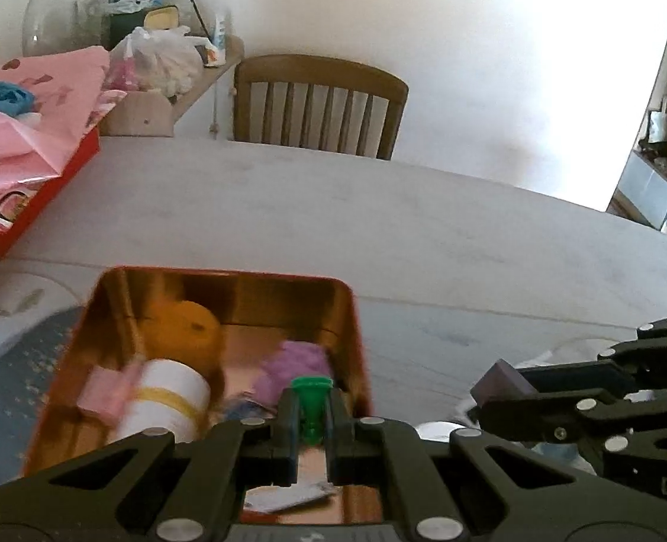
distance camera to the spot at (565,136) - 123.1 centimeters
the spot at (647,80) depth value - 107.8 centimeters
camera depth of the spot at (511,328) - 39.5 centimeters
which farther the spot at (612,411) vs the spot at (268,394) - the spot at (268,394)
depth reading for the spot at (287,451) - 9.5 centimeters
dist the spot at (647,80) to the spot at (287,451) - 158.1 centimeters
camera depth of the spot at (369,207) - 52.4 centimeters
